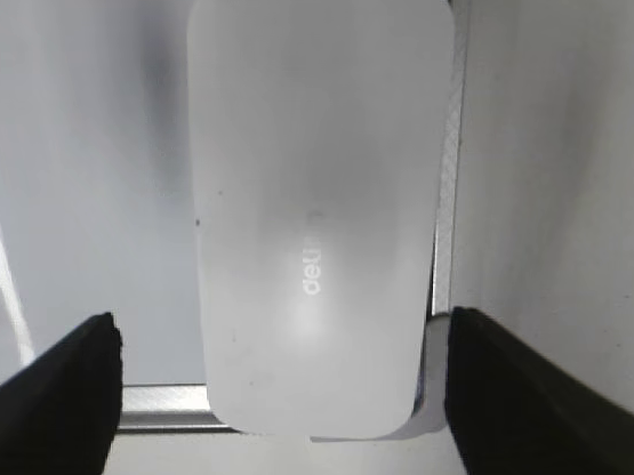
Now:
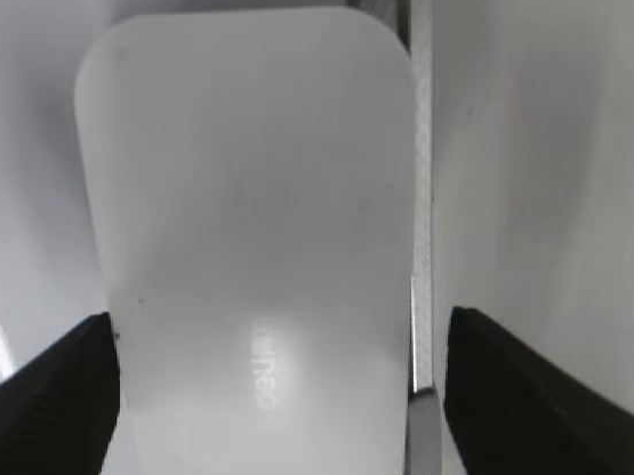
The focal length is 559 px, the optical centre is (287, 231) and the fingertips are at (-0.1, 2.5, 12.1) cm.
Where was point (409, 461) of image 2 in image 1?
[423, 378]
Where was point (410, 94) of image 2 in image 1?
[448, 37]
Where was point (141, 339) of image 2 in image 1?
[216, 227]
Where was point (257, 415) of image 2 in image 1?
[301, 304]
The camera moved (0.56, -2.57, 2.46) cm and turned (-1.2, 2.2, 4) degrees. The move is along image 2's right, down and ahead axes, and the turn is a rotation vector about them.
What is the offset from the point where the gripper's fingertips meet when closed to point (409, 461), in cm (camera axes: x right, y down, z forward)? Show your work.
Same point in image 1: (423, 378)
Lens distortion: small
With the camera's turn undone = (423, 378) rotated by (1.2, -2.2, -4) degrees = (409, 355)
Shift in y = 355 - 461 = -106 px
Pixels from centre = 355 - 231 = 124 px
Depth = (focal length × move down - pixels from centre × move ahead) / shift = (559 × (-2.57) - 124 × 2.46) / (-106) = (-1436.63 - 305.04) / (-106) = -1741.67 / (-106) = 16.4 cm
Right of the camera = (x - centre x) × depth / focal length = (409 - 287) × 16.4 / 559 = 3.6 cm
Down from the camera = (y - centre y) × depth / focal length = (461 - 231) × 16.4 / 559 = 6.7 cm
From the fingertips = (right, down, depth) - fingertips = (3.6, 6.7, 16.4) - (-0.1, 2.5, 12.1) = (3.7, 4.2, 4.3) cm
Is that point where the fingertips would close? no
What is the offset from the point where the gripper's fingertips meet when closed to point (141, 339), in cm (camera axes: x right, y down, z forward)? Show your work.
Same point in image 1: (216, 227)
Lens distortion: small
With the camera's turn undone = (216, 227) rotated by (1.2, -2.2, -4) degrees = (194, 221)
Shift in y = 221 - 339 = -118 px
Pixels from centre = 221 - 231 = -10 px
Depth = (focal length × move down - pixels from centre × move ahead) / shift = (559 × (-2.57) - (-10) × 2.46) / (-118) = (-1436.63 - (-24.6)) / (-118) = -1412.03 / (-118) = 12.0 cm
Right of the camera = (x - centre x) × depth / focal length = (141 - 287) × 12.0 / 559 = -3.1 cm
Down from the camera = (y - centre y) × depth / focal length = (339 - 231) × 12.0 / 559 = 2.3 cm
From the fingertips = (right, down, depth) - fingertips = (-3.1, 2.3, 12.0) - (-0.1, 2.5, 12.1) = (-3.0, -0.2, -0.1) cm
Is that point where the fingertips would close? maybe
